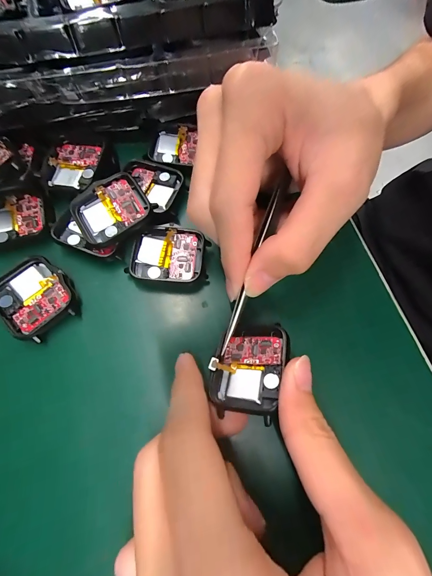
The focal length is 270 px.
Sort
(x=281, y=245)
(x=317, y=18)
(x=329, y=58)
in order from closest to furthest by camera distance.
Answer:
1. (x=281, y=245)
2. (x=317, y=18)
3. (x=329, y=58)

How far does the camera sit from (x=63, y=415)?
16.3 cm

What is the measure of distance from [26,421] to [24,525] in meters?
0.05

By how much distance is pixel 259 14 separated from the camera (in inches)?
6.26

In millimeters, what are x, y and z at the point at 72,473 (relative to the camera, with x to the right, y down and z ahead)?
(-80, 103, 149)

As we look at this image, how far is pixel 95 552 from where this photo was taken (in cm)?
12.8

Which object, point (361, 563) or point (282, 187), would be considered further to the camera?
point (282, 187)

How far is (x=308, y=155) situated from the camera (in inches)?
4.74

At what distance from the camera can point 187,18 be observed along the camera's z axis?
151mm

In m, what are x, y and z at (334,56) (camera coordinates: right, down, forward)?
(0.647, -1.260, 1.458)

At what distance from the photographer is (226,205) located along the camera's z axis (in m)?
0.12

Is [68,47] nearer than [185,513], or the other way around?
[185,513]

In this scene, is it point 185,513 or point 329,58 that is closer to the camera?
point 185,513

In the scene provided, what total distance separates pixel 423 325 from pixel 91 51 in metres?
0.41

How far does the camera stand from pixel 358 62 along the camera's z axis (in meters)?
1.55

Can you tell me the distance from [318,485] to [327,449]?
1.2cm

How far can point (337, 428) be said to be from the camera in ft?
0.56

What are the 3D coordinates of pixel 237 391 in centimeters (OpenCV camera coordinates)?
(1.0, 4.9, 12.8)

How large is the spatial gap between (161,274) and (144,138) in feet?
0.38

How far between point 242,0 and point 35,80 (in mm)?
126

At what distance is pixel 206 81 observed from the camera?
6.95 inches

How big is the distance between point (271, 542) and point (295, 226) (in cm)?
12.8

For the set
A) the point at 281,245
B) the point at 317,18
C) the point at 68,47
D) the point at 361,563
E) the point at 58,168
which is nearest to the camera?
the point at 361,563
